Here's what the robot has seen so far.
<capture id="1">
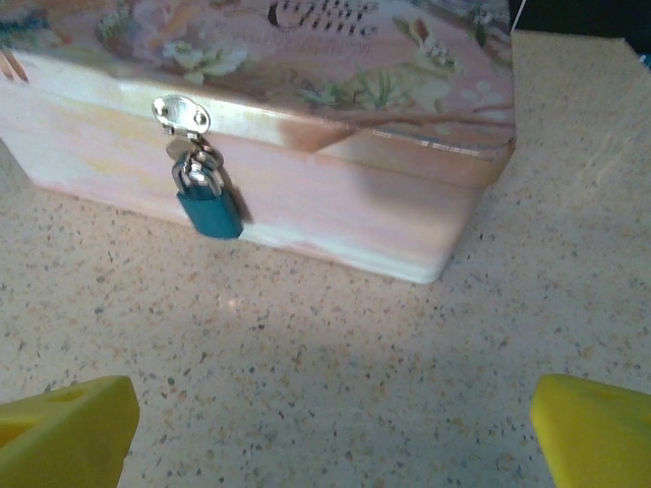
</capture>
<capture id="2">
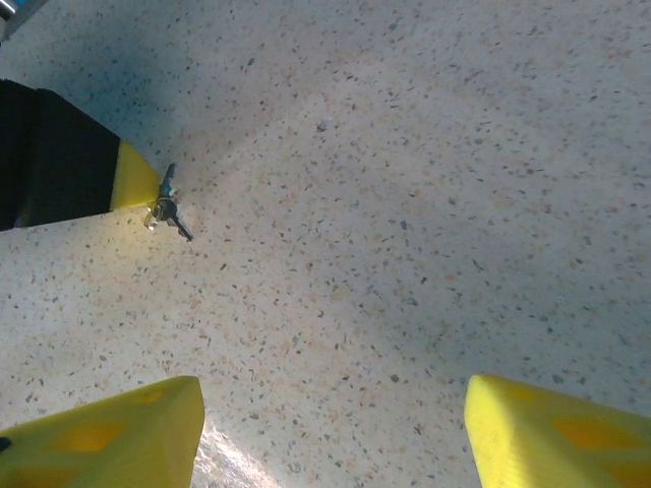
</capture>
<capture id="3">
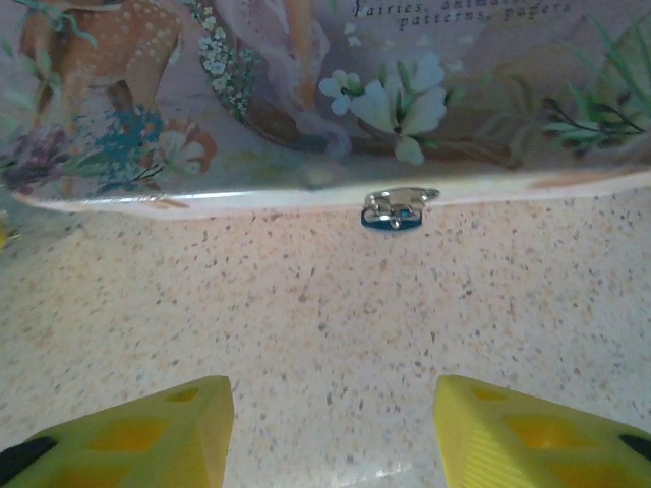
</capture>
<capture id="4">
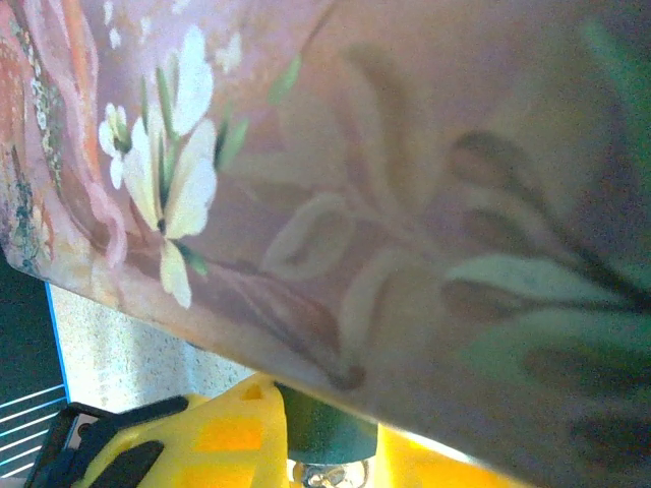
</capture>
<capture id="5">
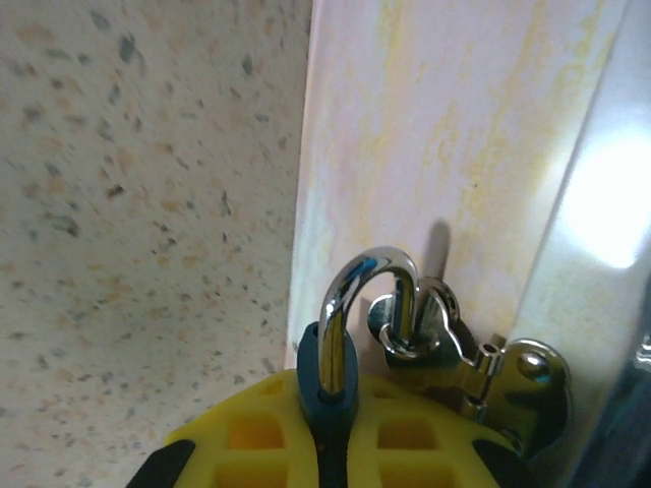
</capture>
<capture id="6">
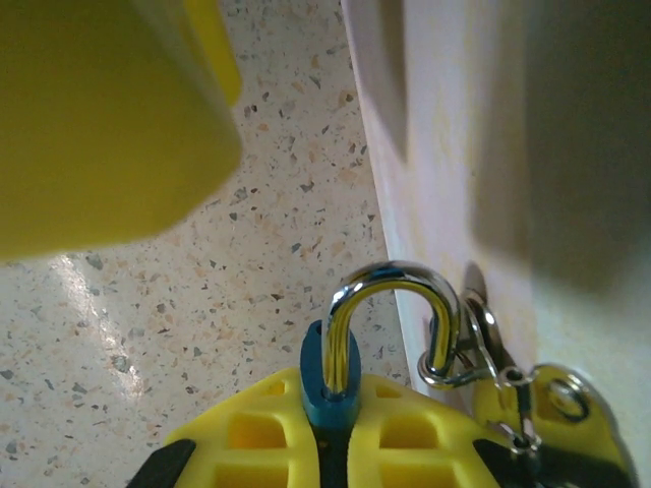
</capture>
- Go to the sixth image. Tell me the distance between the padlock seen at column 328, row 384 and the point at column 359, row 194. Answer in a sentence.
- A straight line from the padlock seen at column 328, row 384 to the point at column 359, row 194 would be 57 millimetres long.
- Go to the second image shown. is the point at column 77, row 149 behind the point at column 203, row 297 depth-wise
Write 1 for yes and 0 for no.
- 0
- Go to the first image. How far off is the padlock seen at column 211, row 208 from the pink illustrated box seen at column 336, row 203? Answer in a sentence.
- Going straight from the pink illustrated box seen at column 336, row 203 to the padlock seen at column 211, row 208 covers 56 millimetres.
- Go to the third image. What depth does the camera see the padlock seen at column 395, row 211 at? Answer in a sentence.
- The camera sees the padlock seen at column 395, row 211 at a depth of 138 millimetres.
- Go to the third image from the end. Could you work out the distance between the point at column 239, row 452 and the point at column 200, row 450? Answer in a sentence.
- The distance from the point at column 239, row 452 to the point at column 200, row 450 is 6 millimetres.
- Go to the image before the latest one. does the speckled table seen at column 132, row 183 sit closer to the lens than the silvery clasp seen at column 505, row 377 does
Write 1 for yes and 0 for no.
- 0
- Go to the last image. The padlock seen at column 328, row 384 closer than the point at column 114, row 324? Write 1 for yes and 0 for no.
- 1
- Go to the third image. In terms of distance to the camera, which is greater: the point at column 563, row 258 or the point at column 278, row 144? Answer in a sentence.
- Between the point at column 563, row 258 and the point at column 278, row 144, the one lying at greater depth is the point at column 563, row 258.
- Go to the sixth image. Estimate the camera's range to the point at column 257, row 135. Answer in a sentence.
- Looking through the camera, the point at column 257, row 135 is about 102 millimetres away.
